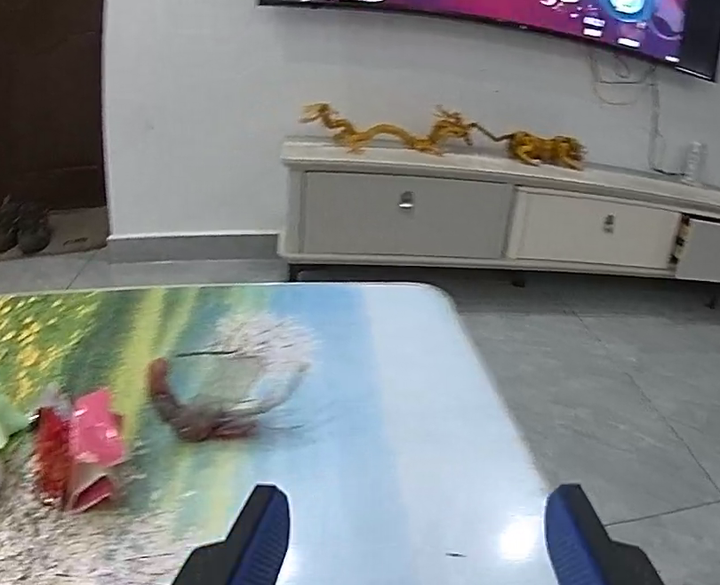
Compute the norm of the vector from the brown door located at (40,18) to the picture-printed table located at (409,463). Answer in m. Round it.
2.4

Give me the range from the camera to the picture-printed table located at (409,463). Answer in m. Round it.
0.3

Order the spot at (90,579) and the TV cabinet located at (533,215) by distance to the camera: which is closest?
spot at (90,579)

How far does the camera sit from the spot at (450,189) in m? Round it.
1.4

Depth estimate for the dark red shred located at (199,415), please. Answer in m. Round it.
0.3

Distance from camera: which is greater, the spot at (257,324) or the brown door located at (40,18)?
brown door located at (40,18)

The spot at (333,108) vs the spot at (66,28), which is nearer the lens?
spot at (333,108)

